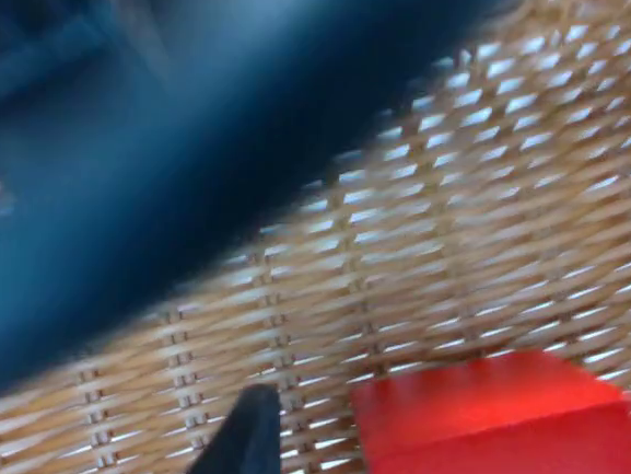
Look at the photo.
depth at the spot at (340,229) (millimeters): 210
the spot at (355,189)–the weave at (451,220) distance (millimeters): 31
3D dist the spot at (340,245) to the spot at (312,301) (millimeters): 20
